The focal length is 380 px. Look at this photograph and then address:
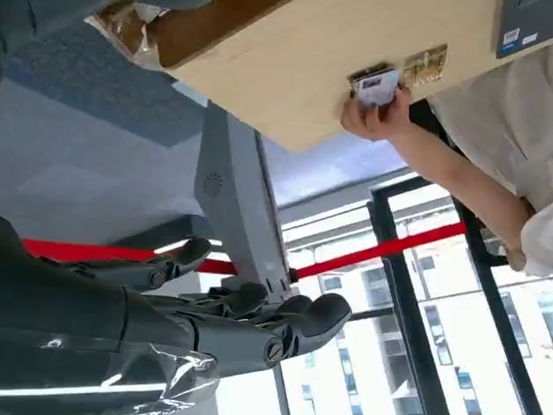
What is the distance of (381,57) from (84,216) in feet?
10.122

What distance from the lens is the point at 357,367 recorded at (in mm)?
3712

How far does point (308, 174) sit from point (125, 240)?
2.118m

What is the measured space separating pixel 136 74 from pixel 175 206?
6.028ft

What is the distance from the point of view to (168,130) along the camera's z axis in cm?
204.3

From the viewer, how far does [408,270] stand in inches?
136.93

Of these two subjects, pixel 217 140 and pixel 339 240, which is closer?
pixel 217 140

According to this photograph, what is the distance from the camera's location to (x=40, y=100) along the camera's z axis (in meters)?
1.582

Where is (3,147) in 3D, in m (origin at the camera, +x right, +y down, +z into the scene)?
(-1.400, -0.308, 1.839)

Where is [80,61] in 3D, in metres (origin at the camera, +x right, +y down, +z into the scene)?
(-0.761, -0.568, 1.416)

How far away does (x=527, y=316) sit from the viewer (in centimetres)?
304.8

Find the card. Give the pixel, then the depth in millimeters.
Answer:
[379,85], 554 millimeters

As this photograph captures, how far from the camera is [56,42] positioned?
1306mm

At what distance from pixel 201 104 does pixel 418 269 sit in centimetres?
262.0

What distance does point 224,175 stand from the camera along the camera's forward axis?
1438 millimetres

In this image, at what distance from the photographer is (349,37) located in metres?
0.451

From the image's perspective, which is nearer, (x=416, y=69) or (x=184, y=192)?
(x=416, y=69)

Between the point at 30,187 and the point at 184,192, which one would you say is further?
the point at 184,192
